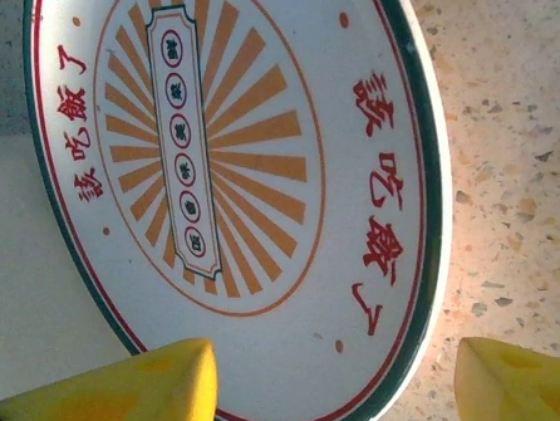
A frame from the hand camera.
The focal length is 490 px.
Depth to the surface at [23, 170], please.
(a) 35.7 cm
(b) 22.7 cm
b
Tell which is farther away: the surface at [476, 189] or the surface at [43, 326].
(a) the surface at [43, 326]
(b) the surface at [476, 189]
a
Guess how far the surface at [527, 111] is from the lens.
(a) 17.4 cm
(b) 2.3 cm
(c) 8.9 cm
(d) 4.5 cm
c
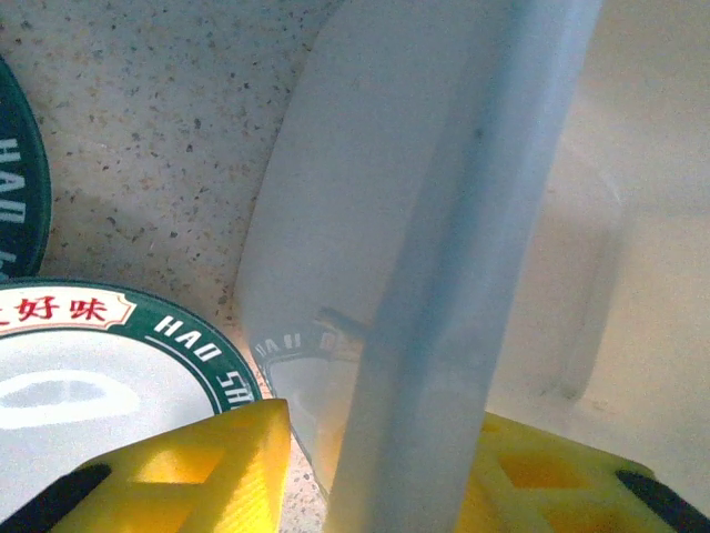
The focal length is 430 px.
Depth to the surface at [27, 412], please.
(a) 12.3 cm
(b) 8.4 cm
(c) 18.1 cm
c
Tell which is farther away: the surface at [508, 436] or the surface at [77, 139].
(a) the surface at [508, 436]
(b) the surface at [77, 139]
b
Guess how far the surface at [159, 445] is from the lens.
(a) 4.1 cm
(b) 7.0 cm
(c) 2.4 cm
b
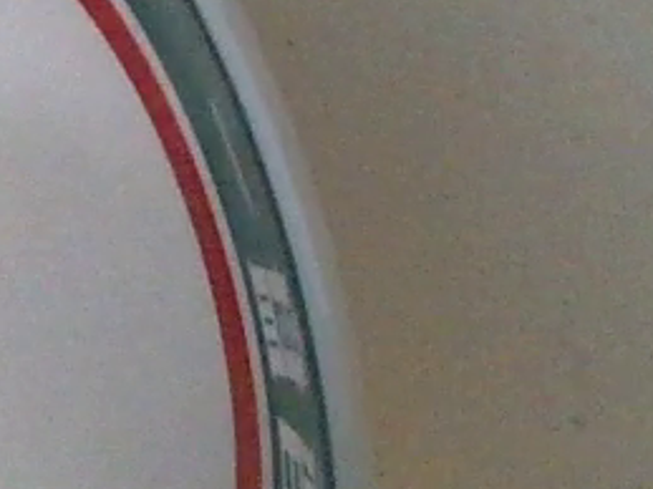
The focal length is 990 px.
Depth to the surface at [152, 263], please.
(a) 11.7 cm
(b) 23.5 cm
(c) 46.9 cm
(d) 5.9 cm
a
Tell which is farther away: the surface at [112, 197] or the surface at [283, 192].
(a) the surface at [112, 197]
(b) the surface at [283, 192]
a
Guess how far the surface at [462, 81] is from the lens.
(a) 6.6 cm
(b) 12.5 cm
b
